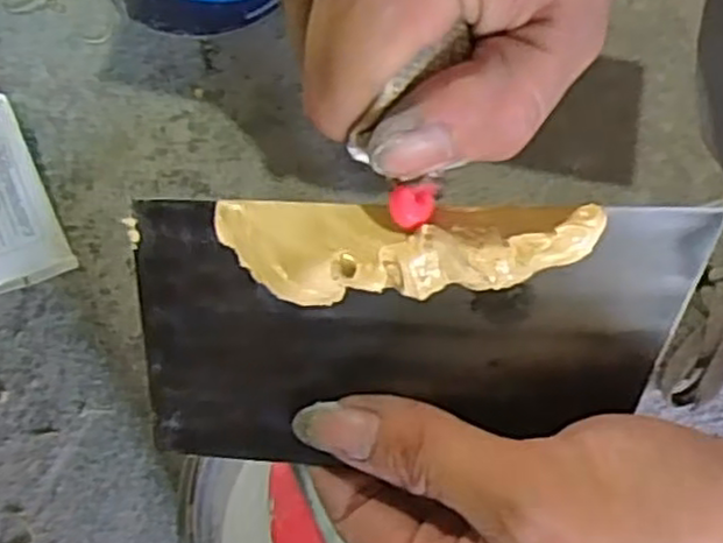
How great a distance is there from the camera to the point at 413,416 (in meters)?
0.207

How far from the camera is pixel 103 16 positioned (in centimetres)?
54.6

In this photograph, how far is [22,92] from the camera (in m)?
0.526

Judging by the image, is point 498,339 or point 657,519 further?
point 498,339

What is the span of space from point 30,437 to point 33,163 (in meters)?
0.166

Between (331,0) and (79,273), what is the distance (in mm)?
360

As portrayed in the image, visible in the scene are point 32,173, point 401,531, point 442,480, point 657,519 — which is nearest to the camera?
point 657,519

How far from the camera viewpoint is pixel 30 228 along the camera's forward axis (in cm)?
48.7

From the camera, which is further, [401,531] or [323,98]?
[401,531]

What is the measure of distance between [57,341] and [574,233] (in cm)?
36.8

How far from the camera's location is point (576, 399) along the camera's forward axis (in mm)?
210

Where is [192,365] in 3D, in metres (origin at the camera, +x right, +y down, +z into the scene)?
(-0.047, 0.026, 0.228)

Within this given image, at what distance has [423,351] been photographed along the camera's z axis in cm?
21.4

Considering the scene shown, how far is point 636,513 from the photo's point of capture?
0.168 meters

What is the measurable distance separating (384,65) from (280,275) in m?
0.059

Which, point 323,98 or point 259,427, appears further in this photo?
point 259,427

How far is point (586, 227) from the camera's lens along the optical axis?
191mm

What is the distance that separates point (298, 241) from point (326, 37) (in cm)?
5.0

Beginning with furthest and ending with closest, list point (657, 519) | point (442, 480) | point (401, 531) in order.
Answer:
point (401, 531) > point (442, 480) > point (657, 519)

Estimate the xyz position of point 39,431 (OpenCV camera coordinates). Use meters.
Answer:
(-0.181, 0.090, 0.461)

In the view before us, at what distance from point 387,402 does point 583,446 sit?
2.16 inches

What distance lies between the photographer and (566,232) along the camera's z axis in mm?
191

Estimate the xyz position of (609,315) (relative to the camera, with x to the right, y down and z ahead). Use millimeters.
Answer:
(61, 11, 203)
